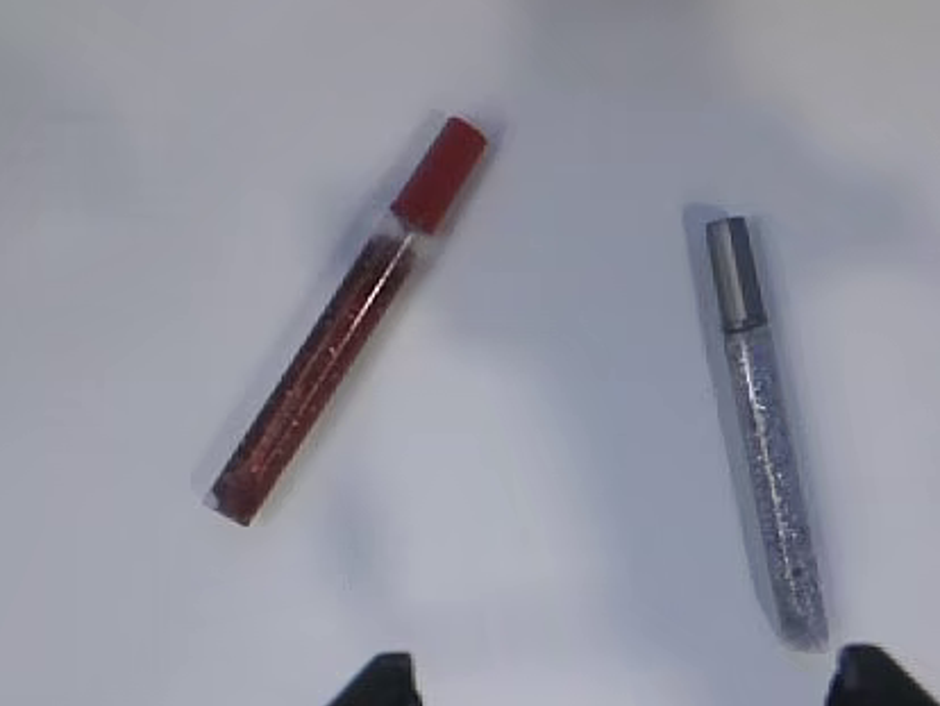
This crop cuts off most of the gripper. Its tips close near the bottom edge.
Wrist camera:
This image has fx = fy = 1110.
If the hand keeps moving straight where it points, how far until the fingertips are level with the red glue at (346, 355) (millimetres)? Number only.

200

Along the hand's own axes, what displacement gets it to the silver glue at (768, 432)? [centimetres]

right by 4.6, then down by 5.7, then forward by 19.5

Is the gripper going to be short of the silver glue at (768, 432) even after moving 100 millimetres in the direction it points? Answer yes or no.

yes

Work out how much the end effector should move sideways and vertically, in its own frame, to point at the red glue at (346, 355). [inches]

left by 2.9, then down by 1.3

